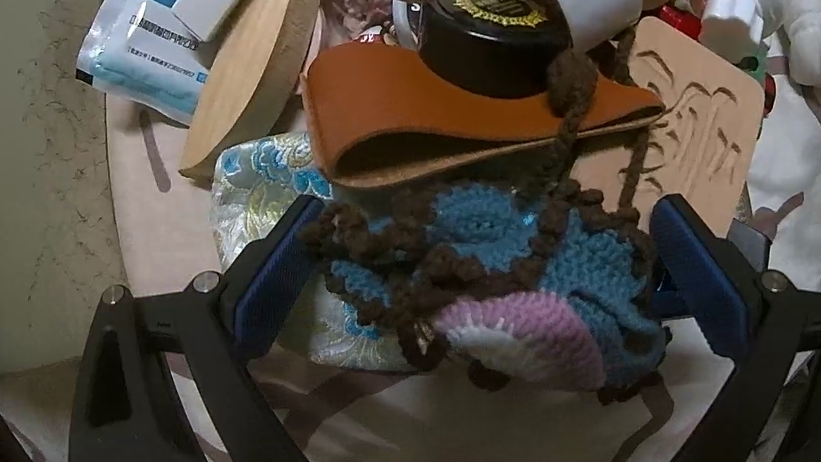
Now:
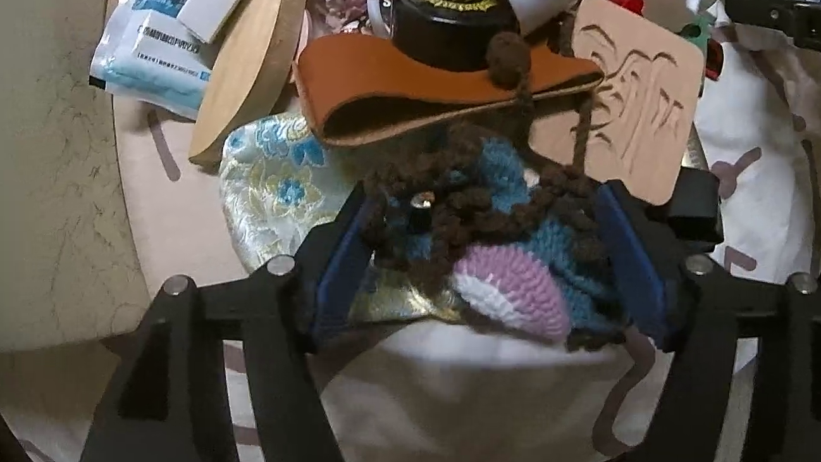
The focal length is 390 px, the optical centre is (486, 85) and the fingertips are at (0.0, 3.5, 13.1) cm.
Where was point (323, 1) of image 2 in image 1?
[342, 0]
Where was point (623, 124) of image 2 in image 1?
[677, 167]
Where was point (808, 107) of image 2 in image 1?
out of view
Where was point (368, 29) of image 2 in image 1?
[392, 37]
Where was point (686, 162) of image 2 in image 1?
[736, 213]
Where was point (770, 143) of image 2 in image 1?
[812, 188]
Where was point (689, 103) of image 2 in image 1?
[746, 146]
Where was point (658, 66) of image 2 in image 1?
[717, 102]
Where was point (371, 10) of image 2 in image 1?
[397, 15]
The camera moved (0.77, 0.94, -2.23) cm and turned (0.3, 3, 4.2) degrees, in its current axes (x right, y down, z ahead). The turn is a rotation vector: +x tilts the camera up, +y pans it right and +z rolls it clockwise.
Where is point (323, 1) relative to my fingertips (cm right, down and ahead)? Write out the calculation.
Same point in image 1: (342, 0)
Lens distortion: too large to triangulate
Estimated depth: about 14.4 cm
Right of the camera: about -6.5 cm
Down from the camera: about -3.4 cm
From the fingertips = (right, down, depth) - fingertips = (-6.5, -3.4, 14.4) - (0.0, 3.5, 13.1) = (-6.5, -6.9, 1.3) cm
Is that point where the fingertips would close? no
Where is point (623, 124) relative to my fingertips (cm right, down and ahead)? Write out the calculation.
Same point in image 1: (677, 167)
Lens distortion: too large to triangulate
Estimated depth: about 13.6 cm
Right of the camera: about 5.0 cm
Down from the camera: about 1.4 cm
From the fingertips = (right, down, depth) - fingertips = (5.0, 1.4, 13.6) - (0.0, 3.5, 13.1) = (5.0, -2.1, 0.5) cm
Is that point where the fingertips would close? no
